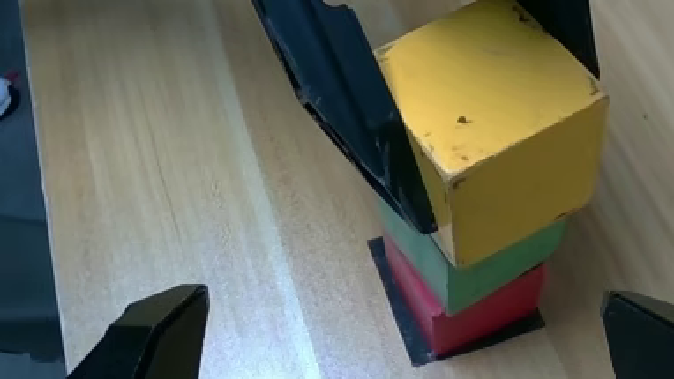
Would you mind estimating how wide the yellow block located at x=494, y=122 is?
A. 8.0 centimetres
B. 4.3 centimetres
B.
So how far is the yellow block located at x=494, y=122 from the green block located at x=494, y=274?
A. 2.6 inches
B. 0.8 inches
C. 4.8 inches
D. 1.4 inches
A.
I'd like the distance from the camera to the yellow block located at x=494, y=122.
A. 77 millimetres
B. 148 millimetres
B.
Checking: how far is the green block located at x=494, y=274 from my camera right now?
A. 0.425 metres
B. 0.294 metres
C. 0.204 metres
C.
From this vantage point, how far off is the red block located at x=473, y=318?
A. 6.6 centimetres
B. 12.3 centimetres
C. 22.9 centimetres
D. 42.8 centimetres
C.
